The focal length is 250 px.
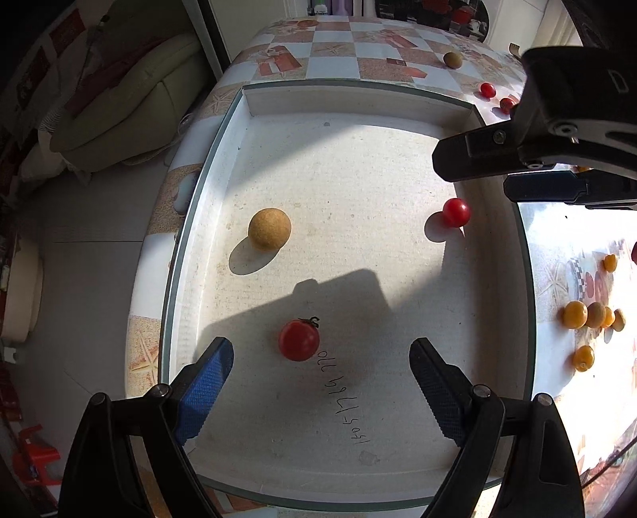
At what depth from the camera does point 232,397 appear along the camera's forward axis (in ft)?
0.429

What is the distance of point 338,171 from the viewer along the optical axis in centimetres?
16.8

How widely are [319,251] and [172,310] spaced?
0.095 m

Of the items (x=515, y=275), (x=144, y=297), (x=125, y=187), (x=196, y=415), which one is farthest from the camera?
(x=125, y=187)

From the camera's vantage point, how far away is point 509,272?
128 millimetres

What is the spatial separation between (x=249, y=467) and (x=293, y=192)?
188 millimetres

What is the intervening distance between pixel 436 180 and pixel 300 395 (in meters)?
0.176

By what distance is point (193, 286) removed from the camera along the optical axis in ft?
0.461

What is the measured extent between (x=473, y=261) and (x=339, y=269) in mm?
94

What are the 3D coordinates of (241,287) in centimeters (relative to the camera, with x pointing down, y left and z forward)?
(1.0, 5.0, 14.9)

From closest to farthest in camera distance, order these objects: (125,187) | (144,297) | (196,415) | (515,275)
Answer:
(196,415) → (515,275) → (144,297) → (125,187)

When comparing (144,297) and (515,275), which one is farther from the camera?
(144,297)

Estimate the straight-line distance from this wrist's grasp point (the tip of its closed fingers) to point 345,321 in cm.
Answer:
1.8

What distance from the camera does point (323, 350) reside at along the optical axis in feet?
0.445

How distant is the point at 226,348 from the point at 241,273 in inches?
2.33

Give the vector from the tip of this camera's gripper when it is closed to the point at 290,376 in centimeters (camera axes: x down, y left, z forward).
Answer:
(2.6, 1.7, 0.2)

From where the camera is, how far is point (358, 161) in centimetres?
17.0

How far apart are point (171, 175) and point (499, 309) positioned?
284 mm

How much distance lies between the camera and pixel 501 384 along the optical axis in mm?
117

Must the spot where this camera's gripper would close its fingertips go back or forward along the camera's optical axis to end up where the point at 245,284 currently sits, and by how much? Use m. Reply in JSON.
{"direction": "forward", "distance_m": 0.019}

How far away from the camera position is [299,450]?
0.393 feet

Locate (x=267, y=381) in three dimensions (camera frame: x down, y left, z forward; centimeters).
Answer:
(6.5, 3.1, 13.2)

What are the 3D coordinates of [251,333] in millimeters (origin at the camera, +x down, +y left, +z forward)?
(37, 42, 141)

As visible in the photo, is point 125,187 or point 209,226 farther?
point 125,187

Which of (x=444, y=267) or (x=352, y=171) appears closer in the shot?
(x=444, y=267)

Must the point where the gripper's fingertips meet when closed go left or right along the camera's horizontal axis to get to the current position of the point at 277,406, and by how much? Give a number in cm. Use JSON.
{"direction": "left", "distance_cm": 2.5}

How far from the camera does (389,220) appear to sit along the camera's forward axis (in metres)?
0.155
